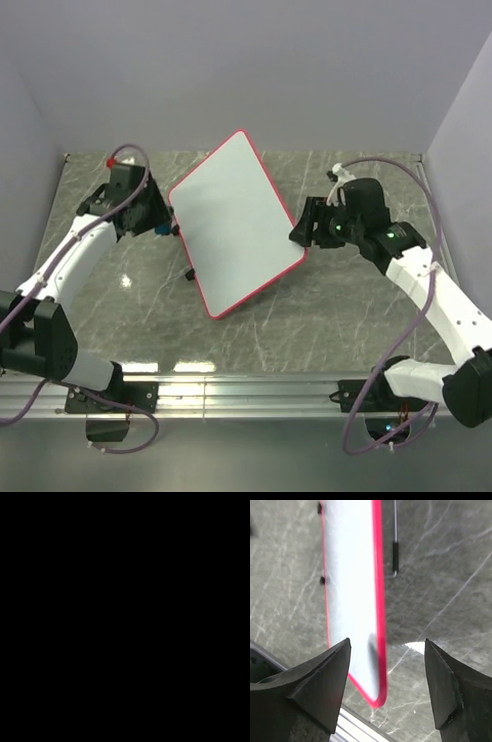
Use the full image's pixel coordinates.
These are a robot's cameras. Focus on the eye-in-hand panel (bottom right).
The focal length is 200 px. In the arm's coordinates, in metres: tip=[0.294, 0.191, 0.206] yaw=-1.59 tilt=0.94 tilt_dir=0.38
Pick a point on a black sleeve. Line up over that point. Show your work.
Black sleeve: at (395, 553)
Going straight down, the gripper lands at: (386, 644)
Error right in the picture: about -0.094 m, after correcting for the viewing angle (in raw pixels, the point is right of the landing spot)
Error up in the picture: about 0.130 m
Picture right, in the arm's axes = (cos(yaw), sin(yaw)) = (cos(-1.59), sin(-1.59)) = (-0.019, -1.000)
Picture up, in the arm's axes = (-sin(yaw), cos(yaw)) = (1.000, -0.019)
Move = error right * picture right + error up * picture up = -0.094 * (-0.019, -1.000) + 0.130 * (1.000, -0.019) = (0.132, 0.092) m
Target = tip + move = (0.294, 0.191) + (0.132, 0.092) = (0.426, 0.283) m
Length of the move = sqrt(0.132^2 + 0.092^2) = 0.161 m
Lined up before moving (within 0.02 m)? 0.161 >= 0.02, so no
